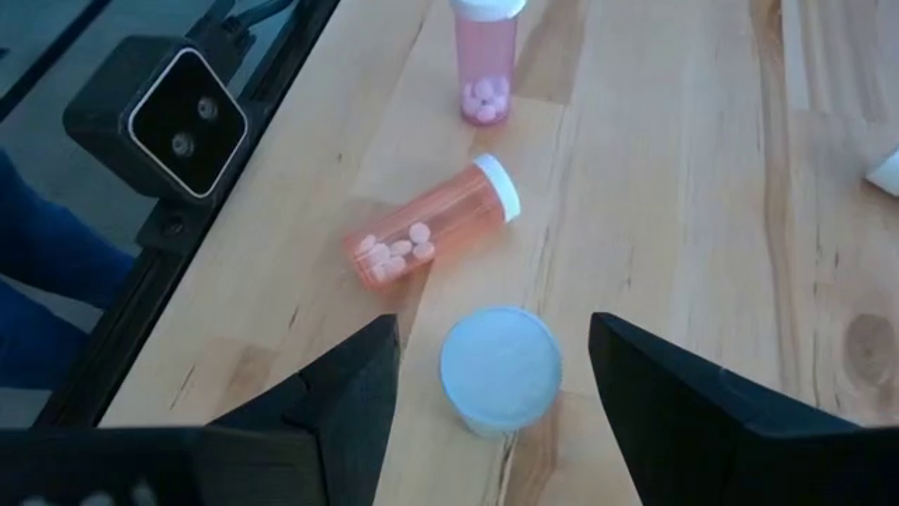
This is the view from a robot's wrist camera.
The pink vial at pixel column 485, row 58 lies at roughly 170mm from the camera.
Between the white cap and the orange vial at pixel column 429, row 232, the nearer to the camera turns out to be the white cap.
To grasp the white cap, the gripper must open about 26mm.
